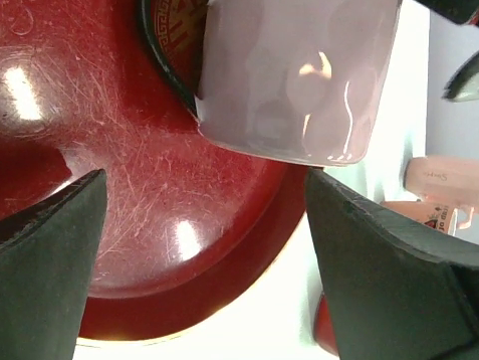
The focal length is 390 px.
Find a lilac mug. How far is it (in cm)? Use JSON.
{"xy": [303, 8], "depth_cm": 14.2}
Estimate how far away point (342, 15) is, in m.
0.142
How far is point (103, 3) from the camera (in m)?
0.155
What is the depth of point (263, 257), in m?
0.251
